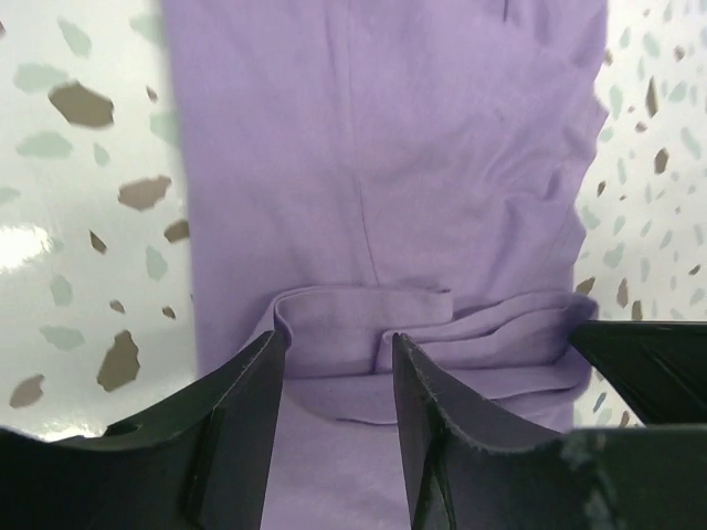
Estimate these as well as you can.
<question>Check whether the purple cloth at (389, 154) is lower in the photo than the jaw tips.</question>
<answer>no</answer>
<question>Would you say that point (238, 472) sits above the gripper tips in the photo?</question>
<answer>no</answer>
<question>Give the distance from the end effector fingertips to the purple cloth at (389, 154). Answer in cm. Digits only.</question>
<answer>10.7</answer>
